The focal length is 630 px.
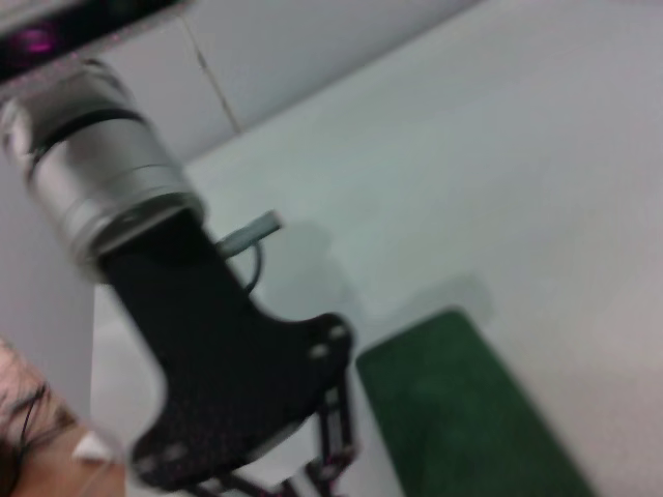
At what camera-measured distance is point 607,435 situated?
11.22 inches

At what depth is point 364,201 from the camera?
1.725 ft

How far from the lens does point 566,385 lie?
0.313 metres

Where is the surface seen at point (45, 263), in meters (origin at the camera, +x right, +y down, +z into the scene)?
(-0.356, 0.015, 0.768)

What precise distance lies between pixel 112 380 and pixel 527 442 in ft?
0.994

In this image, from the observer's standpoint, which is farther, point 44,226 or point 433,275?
point 44,226

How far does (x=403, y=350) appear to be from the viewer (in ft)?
1.211

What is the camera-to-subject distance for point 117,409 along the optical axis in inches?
16.99

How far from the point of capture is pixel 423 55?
72.1 centimetres

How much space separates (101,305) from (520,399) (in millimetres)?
385

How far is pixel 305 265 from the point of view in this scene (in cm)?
48.3

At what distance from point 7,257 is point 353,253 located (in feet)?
1.599

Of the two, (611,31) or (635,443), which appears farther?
(611,31)

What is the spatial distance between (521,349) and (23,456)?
1.800 meters

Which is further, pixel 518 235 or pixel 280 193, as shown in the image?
pixel 280 193

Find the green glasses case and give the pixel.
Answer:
(466, 415)

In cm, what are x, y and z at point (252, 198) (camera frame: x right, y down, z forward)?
(-8.4, -5.1, 61.0)

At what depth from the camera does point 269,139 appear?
2.324ft
